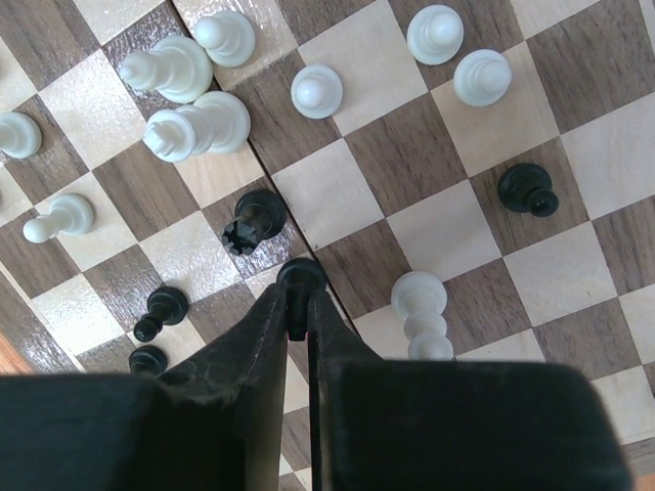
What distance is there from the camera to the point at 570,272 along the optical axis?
15.2 centimetres

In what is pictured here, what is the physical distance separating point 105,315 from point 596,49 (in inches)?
7.71

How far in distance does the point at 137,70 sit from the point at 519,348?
0.507 feet

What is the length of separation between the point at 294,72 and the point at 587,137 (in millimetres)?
93

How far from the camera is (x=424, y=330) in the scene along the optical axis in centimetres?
13.1

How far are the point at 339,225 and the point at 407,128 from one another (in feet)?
0.129

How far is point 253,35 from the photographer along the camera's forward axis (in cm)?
13.1

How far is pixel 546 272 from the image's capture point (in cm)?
15.2

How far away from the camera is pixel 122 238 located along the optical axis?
0.164m

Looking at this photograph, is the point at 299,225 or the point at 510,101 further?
the point at 299,225

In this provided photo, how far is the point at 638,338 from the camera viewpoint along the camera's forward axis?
0.518 ft

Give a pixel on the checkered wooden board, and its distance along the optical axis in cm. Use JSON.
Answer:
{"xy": [640, 138], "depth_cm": 13.5}

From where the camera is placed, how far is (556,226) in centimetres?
14.7

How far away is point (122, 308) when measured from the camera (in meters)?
0.176

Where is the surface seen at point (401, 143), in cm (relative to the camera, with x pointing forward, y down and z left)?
(14.2, -3.3, -2.4)

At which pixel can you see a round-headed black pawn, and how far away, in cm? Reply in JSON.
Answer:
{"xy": [300, 275], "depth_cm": 15.4}

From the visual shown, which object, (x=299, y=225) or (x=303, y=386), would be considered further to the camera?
(x=303, y=386)

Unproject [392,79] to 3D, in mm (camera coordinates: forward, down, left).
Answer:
(135, -51, -20)

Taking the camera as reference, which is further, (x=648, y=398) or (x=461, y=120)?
(x=648, y=398)
